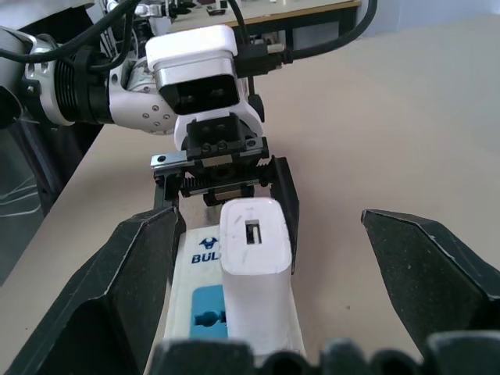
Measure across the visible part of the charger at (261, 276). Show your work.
Physical span ≈ 2.5 cm
Endpoints: (223, 281), (290, 273)
Span in pixels = √((290 - 223)² + (281 - 273)²) = 67 px
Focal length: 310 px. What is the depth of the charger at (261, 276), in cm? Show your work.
Depth = focal length · physical span / span in pixels = 310 · 2.5 / 67 = 11.6 cm
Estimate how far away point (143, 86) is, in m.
0.265
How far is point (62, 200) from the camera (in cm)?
32.6
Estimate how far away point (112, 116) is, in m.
0.276
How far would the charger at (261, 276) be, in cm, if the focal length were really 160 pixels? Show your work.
Depth = focal length · physical span / span in pixels = 160 · 2.5 / 67 = 6.0 cm
